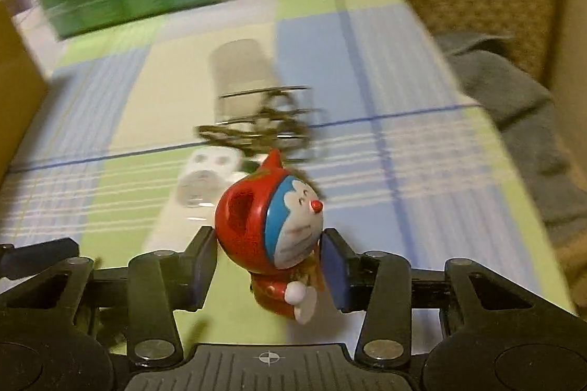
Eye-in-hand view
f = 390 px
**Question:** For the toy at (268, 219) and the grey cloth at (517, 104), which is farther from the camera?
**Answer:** The grey cloth is more distant.

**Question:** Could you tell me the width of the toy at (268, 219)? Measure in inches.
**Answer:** Close to 1.3 inches.

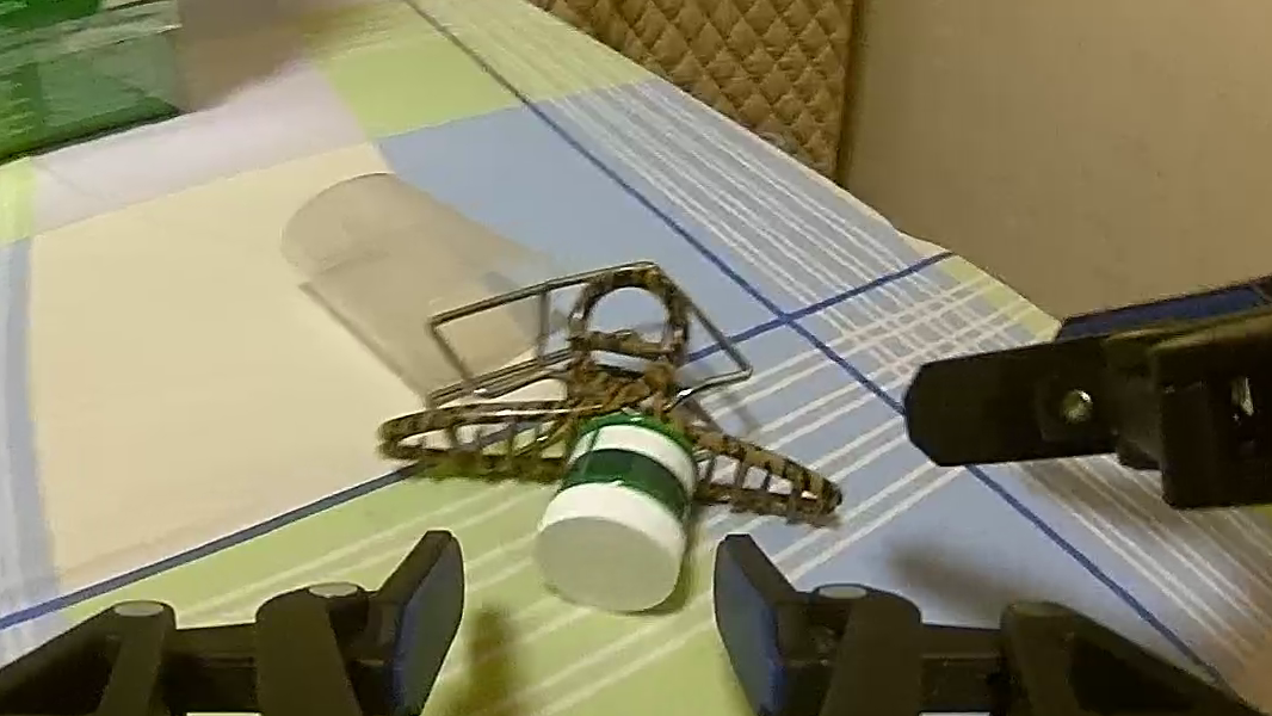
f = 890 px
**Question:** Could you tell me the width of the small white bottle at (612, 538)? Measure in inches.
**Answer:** Close to 1.1 inches.

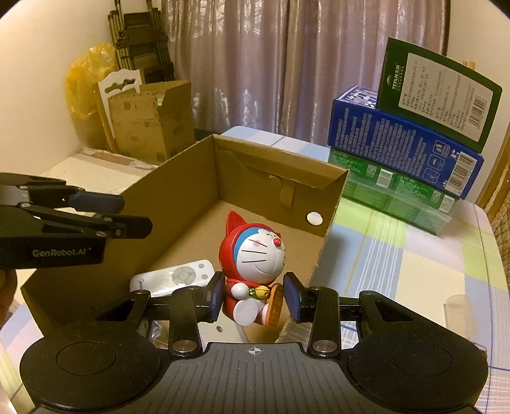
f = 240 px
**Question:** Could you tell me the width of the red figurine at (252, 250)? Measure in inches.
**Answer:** Close to 1.4 inches.

